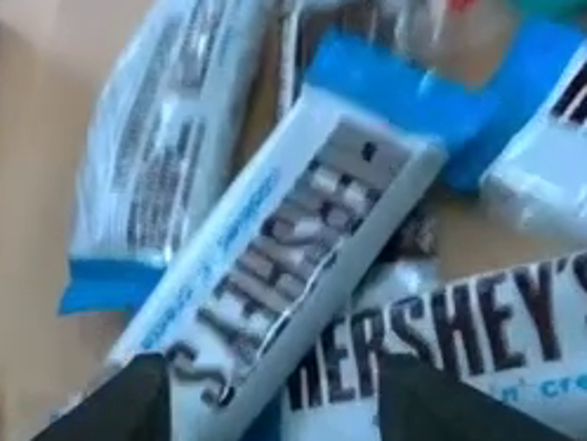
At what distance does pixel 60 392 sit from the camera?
15.0 centimetres

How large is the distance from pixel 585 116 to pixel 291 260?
0.163 feet

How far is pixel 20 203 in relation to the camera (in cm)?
18.1

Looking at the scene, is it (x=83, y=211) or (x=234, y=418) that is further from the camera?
(x=83, y=211)

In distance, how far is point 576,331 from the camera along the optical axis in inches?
4.08

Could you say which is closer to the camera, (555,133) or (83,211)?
(555,133)

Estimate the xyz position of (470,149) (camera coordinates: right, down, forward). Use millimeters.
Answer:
(28, -11, 130)

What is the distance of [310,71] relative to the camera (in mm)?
139

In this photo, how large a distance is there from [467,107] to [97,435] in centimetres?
8.2

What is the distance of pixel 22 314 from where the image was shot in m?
0.164

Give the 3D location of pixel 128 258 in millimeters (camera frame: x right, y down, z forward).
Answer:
(-31, 7, 141)

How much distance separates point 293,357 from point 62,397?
5.8cm

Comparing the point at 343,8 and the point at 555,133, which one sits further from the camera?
the point at 343,8

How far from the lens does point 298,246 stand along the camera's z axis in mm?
123

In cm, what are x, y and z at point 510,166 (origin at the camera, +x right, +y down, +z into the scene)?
(3.3, -0.8, 12.4)

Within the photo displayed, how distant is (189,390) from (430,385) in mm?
40

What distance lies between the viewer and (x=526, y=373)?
104mm

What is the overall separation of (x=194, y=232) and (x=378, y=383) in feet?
0.155

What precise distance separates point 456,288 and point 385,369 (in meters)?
0.018

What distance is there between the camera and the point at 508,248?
0.412ft

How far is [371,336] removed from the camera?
0.385 ft
